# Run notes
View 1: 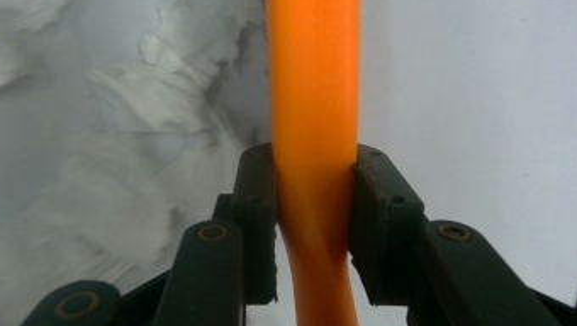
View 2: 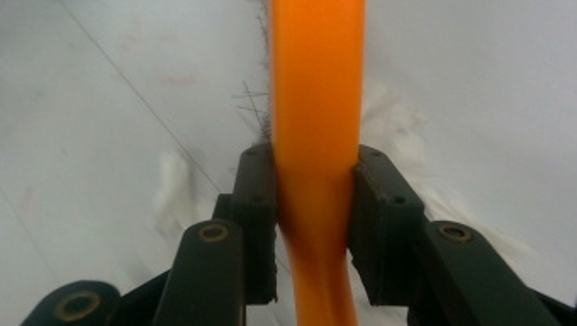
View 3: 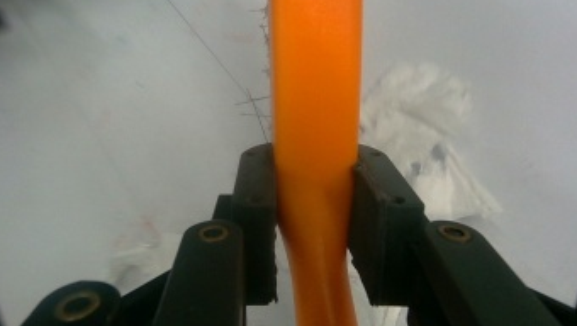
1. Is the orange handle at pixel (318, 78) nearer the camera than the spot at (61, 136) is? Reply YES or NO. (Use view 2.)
YES
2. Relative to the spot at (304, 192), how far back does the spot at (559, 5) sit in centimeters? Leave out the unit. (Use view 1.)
10.3
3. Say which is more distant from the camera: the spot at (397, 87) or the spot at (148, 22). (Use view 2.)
spot at (148, 22)
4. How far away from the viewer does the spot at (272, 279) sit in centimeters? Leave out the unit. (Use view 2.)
7.9
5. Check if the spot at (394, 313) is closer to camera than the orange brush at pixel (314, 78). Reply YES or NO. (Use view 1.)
NO
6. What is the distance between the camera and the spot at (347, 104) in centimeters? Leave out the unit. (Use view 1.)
8.8
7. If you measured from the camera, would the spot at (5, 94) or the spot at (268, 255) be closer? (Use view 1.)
spot at (268, 255)
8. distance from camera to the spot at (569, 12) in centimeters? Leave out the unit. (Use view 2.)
13.8
